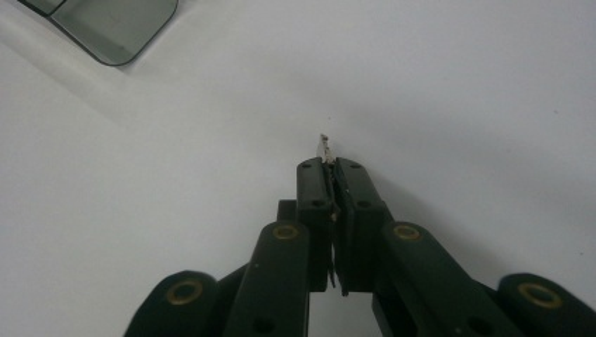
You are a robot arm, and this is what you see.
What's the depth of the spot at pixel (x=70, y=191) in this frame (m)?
0.152 m
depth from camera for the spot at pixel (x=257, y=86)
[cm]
15.9 cm
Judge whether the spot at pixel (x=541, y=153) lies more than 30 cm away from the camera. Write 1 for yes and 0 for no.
0
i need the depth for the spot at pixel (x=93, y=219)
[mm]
146 mm
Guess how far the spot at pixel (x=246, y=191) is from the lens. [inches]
5.6 in
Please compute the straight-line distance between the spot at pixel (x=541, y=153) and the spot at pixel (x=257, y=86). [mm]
135 mm
